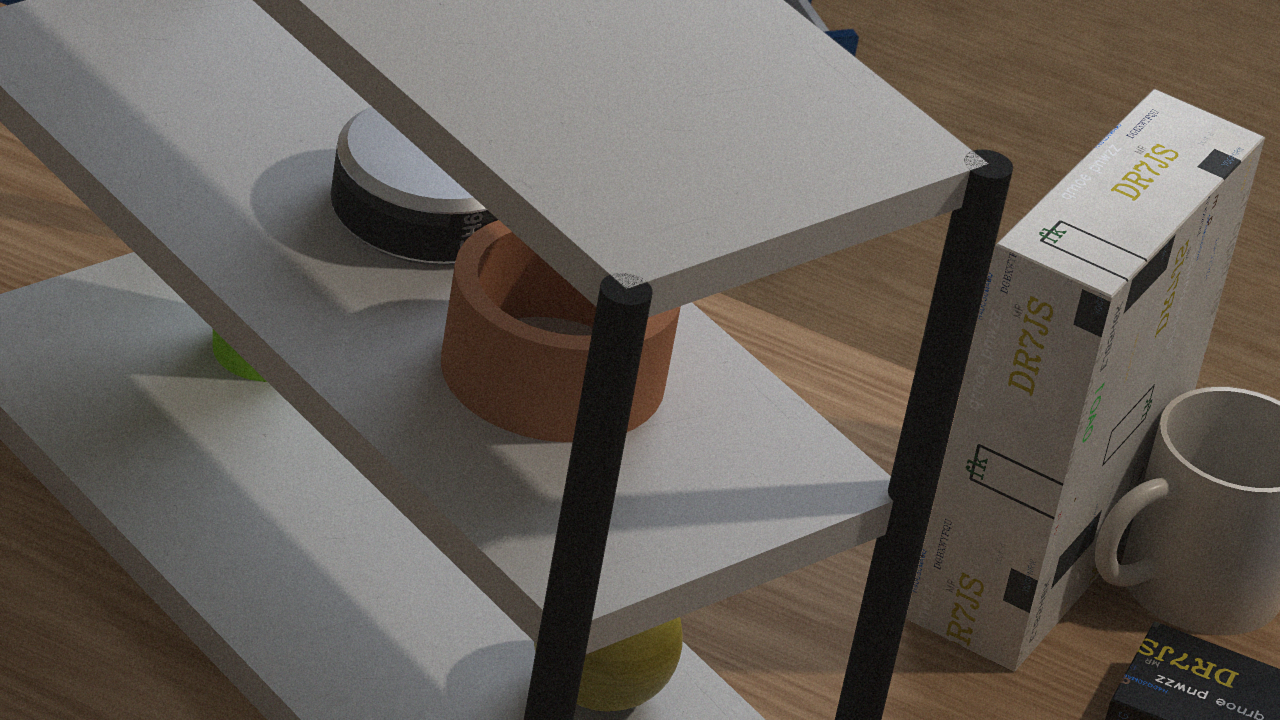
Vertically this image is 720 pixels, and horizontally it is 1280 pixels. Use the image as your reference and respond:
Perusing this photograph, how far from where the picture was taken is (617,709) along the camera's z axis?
1983mm

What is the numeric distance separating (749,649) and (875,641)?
166mm

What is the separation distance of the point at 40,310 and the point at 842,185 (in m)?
0.551

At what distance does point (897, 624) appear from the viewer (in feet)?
6.275

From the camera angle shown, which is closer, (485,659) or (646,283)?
(646,283)

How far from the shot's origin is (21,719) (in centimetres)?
196.6

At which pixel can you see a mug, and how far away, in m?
(1204,516), 2.095 m

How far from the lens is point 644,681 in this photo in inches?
77.56

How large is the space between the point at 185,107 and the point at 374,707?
0.280 meters

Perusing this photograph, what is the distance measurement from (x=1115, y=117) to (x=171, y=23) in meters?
2.203

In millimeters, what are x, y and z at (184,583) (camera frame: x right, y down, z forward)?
(-202, 99, 2025)

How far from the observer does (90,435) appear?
6.885 ft

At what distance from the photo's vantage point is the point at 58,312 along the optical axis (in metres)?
2.169

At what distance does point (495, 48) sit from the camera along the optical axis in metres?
1.795

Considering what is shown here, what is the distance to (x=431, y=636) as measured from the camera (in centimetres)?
202.2

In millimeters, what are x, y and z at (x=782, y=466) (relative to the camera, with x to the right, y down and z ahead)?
(59, 44, 1883)

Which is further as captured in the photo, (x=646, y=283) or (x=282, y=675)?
(x=282, y=675)

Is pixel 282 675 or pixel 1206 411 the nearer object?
pixel 282 675
